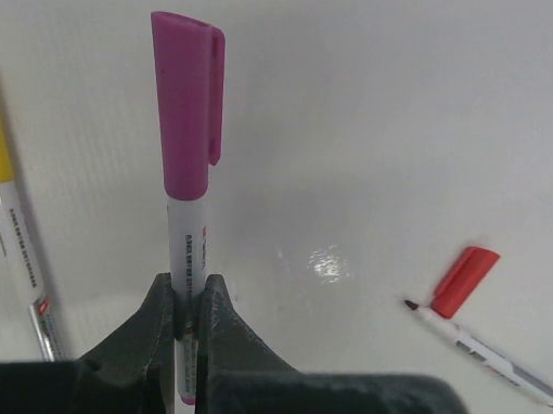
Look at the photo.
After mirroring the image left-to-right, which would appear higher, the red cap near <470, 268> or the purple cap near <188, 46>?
the purple cap
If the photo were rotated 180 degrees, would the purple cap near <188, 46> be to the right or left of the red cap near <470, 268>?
right
